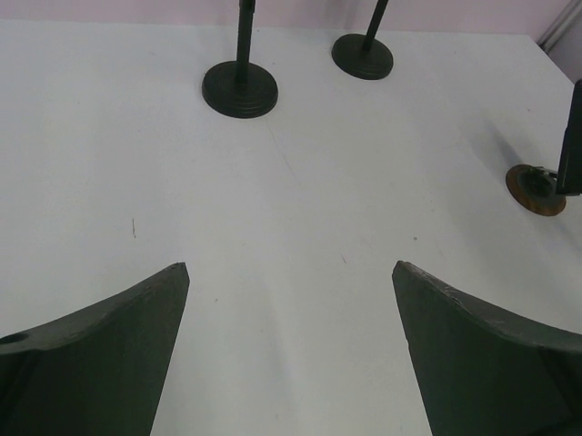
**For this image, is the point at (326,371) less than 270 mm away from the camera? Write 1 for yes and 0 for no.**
0

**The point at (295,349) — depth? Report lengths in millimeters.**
359 mm.

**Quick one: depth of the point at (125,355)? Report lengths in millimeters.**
94 mm.

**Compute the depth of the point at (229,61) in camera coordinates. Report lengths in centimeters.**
54.4 cm.

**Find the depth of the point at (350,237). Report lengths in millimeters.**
439 mm.

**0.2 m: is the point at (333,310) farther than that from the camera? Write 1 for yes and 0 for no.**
1

